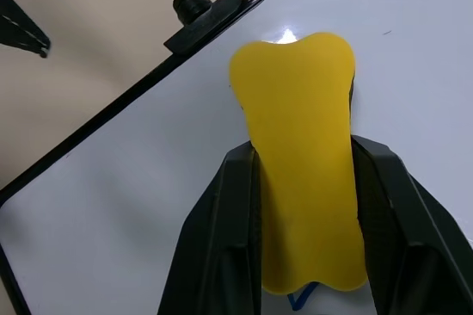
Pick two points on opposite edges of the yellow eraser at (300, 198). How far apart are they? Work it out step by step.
Physical span ≈ 6.8 cm
Endpoints: (290, 42), (306, 286)
Span in the image = sqrt((306 - 290)^2 + (286 - 42)^2) = 245 px
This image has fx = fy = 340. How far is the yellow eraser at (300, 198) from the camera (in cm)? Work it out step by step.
Depth = focal length * physical span / span in the image = 340 * 6.8 / 245 = 9.4 cm
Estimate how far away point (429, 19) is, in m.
0.113
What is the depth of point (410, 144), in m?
0.106
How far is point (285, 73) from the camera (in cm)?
9.6
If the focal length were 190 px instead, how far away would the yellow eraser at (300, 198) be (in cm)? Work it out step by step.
Depth = focal length * physical span / span in the image = 190 * 6.8 / 245 = 5.3 cm
